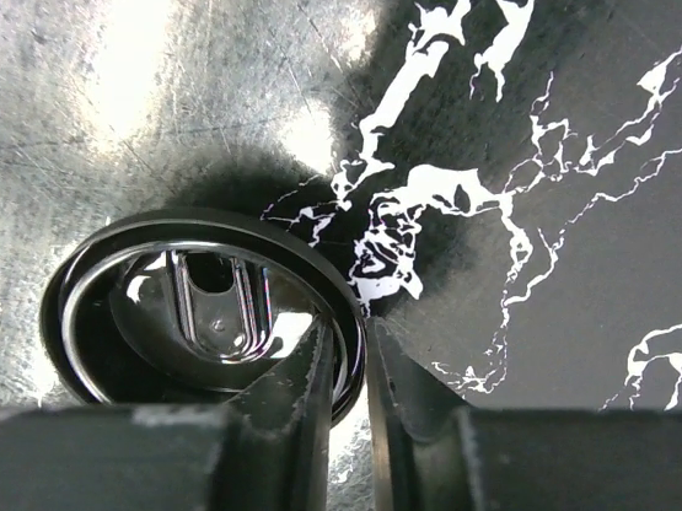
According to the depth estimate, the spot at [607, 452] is three centimetres from the camera.
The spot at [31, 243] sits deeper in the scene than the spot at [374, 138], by three centimetres.
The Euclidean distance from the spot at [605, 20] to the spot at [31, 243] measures eighteen centimetres.
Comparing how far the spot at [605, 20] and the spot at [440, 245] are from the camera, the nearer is the spot at [605, 20].
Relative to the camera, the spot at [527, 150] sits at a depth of twelve centimetres.
